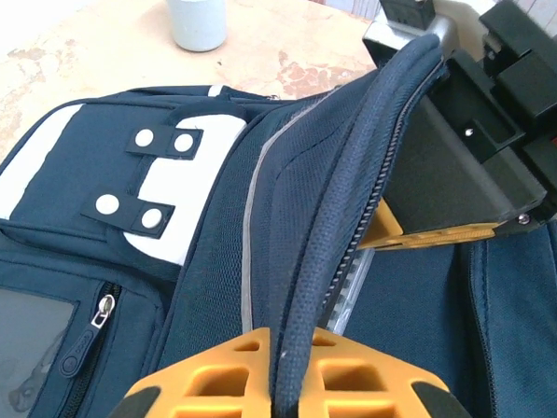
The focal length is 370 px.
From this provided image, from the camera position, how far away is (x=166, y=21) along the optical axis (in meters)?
0.536

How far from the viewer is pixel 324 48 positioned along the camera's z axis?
20.54 inches

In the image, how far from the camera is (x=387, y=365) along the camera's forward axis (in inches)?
2.69

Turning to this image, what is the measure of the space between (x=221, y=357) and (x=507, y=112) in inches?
4.14

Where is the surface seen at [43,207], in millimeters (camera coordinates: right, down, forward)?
(-166, -1, 257)

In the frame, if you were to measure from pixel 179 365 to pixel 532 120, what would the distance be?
0.112 m

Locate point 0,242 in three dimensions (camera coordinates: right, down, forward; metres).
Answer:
(-0.193, 0.023, 0.252)

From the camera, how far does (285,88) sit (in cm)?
46.8

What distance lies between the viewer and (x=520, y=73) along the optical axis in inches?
4.20

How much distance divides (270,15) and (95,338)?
51.7cm

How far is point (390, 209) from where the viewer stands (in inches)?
4.85

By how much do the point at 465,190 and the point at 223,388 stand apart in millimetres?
88

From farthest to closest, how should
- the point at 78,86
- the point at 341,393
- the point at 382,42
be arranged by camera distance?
the point at 78,86 > the point at 382,42 > the point at 341,393

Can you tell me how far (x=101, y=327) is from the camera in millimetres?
225

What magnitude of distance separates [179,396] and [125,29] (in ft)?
1.895

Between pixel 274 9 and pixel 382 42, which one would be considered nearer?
pixel 382 42

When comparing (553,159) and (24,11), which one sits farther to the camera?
(24,11)

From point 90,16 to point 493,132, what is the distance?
1.969 ft

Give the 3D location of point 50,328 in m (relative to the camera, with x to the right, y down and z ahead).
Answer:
(-0.143, 0.075, 0.228)

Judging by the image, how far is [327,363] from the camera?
7.0cm

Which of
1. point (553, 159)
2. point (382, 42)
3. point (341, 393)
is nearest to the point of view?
point (341, 393)

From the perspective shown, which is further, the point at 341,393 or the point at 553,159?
the point at 553,159

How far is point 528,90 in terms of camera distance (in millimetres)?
105
